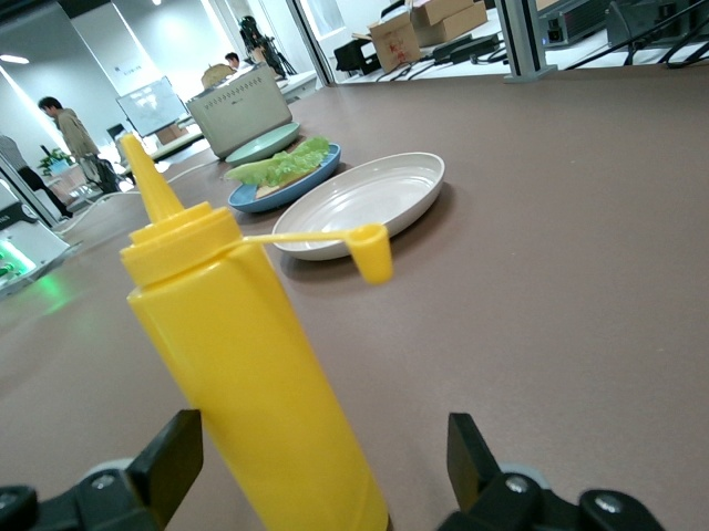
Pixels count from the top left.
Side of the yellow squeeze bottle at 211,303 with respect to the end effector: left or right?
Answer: left
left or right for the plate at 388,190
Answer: right
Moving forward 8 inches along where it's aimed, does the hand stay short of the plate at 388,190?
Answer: yes
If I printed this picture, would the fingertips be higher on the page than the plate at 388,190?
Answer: no
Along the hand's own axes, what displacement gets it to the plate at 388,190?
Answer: 1.9 inches right, 4.3 inches up, 13.5 inches forward
